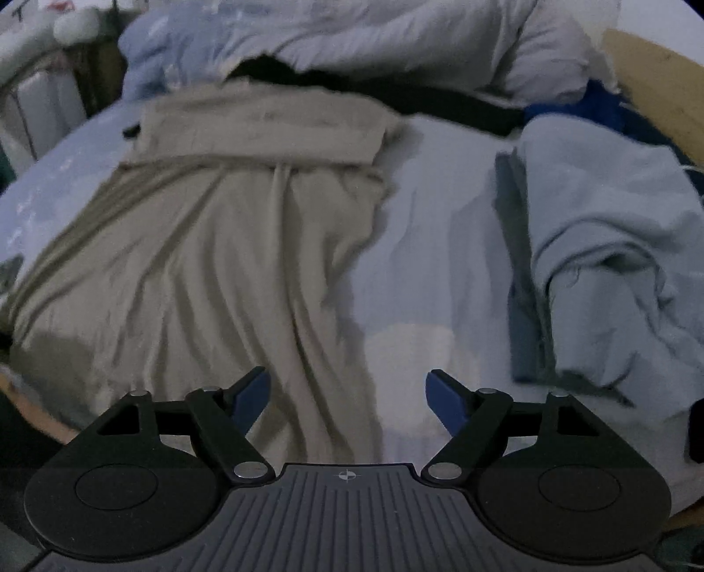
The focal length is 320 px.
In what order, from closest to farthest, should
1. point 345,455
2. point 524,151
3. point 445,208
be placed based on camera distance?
point 345,455 → point 524,151 → point 445,208

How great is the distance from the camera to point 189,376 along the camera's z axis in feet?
0.773

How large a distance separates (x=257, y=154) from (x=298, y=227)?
169 mm

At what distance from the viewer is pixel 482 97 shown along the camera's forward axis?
0.664 m

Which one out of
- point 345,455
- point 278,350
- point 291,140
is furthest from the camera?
point 291,140

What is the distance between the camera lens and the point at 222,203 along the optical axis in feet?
1.225

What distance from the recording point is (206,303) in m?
0.280

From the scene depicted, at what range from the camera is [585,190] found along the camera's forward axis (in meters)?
0.229

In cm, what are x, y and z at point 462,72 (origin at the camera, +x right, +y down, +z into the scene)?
(27.8, -54.2, 63.8)

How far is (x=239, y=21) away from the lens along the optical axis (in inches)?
26.09

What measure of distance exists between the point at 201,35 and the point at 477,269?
2.951ft

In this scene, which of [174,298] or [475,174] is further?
[475,174]

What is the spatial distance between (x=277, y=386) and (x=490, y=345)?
0.176 metres

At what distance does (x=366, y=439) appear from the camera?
21.5 cm

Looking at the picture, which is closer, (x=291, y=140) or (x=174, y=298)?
(x=174, y=298)

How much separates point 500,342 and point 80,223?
1.826 feet

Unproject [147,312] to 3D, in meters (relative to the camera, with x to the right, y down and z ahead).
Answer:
(-0.191, 0.015, 0.274)

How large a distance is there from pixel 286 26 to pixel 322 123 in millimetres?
504

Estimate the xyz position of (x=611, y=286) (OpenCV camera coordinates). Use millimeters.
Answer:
(177, -7, 172)

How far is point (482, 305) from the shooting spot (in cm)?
28.9

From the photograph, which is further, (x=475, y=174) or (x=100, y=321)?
(x=475, y=174)

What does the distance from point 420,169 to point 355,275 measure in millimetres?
223

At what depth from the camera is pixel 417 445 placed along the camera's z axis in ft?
0.694
